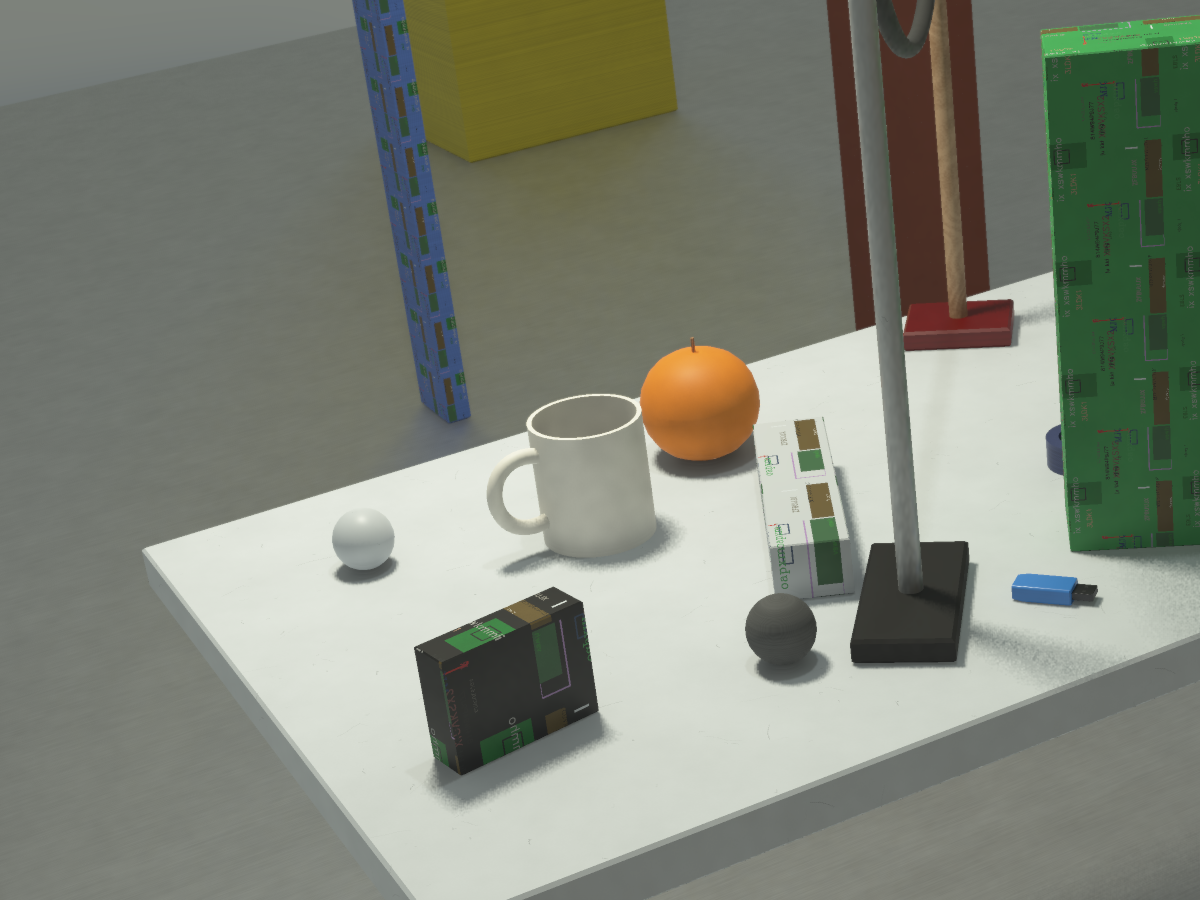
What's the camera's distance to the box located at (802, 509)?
Close to 135 centimetres.

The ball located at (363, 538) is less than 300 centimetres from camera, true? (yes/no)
yes

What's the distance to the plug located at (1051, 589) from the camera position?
Close to 128 centimetres.

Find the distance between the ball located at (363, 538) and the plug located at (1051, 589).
Straight line: 43 centimetres.

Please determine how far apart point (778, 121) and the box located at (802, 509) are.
326 centimetres

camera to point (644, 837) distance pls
I'd say 112 centimetres.

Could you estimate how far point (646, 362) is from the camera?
Close to 339 centimetres.

